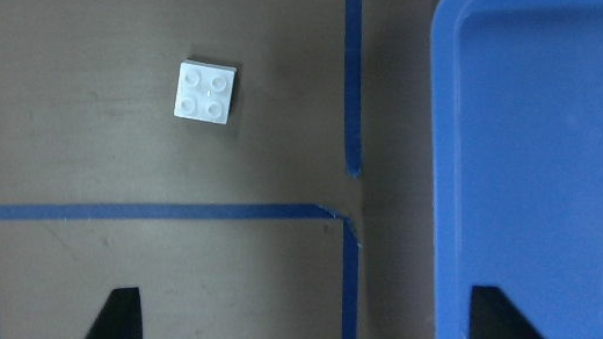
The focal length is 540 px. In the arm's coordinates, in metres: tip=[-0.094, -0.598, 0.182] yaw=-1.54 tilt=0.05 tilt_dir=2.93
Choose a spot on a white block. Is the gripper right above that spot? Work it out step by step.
White block: pixel (205, 85)
Going straight down, the gripper lands at: (289, 145)
Gap right in the picture ≈ -0.051 m
Gap up in the picture ≈ 0.041 m
Picture right, in the arm's axes = (cos(yaw), sin(yaw)) = (cos(-1.54), sin(-1.54)) = (0.031, -1.000)
Picture up, in the arm's axes = (-sin(yaw), cos(yaw)) = (1.000, 0.031)
Move = gap right × picture right + gap up × picture up = -0.051 × (0.031, -1.000) + 0.041 × (1.000, 0.031) = (0.039, 0.052) m
New position = tip + move = (-0.094, -0.598) + (0.039, 0.052) = (-0.055, -0.546) m
Length of the move = √(0.039² + 0.052²) = 0.065 m
Lined up (within 0.02 m)? 0.065 ≥ 0.02, so no
